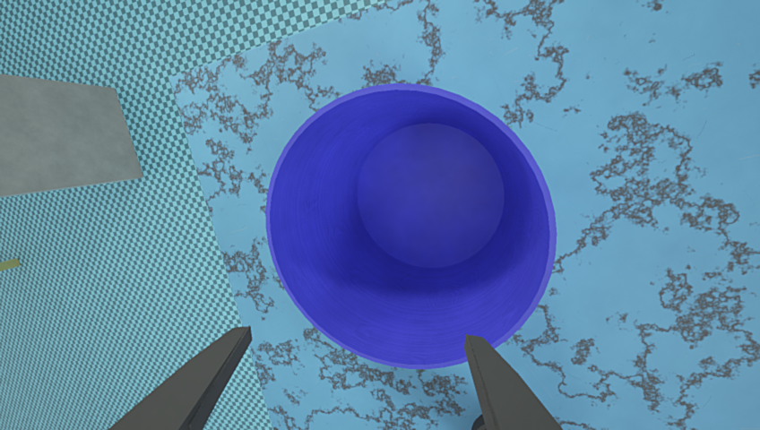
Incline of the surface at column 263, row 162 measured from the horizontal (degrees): 0
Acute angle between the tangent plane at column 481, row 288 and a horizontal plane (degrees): 83
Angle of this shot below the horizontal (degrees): 69
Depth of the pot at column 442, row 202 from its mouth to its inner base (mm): 143
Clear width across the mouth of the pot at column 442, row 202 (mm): 184
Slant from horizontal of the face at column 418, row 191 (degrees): 0
